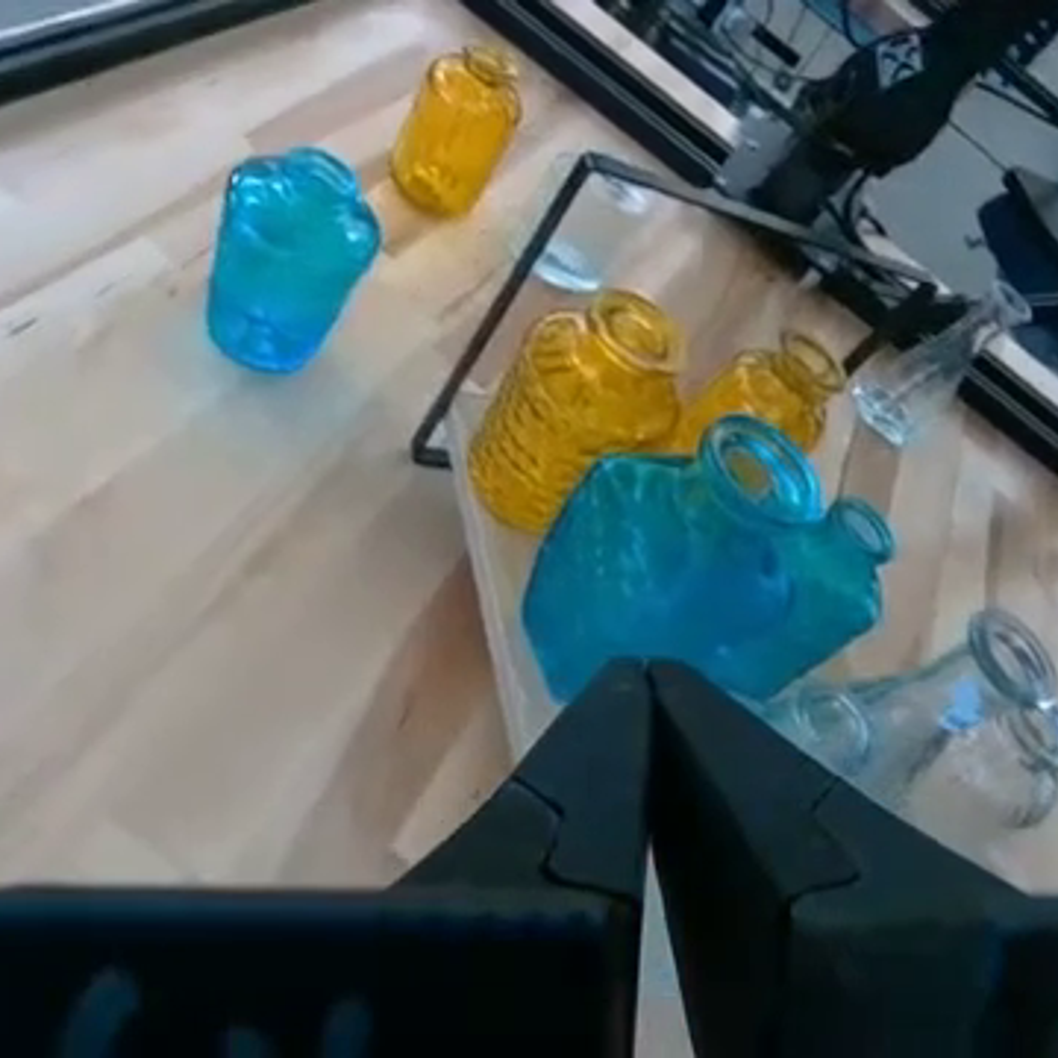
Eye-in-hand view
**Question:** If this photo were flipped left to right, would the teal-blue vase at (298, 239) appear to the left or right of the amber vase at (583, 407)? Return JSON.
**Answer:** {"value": "right"}

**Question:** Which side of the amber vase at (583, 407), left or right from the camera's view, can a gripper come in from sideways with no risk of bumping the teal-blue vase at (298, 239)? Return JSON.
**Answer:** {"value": "right"}

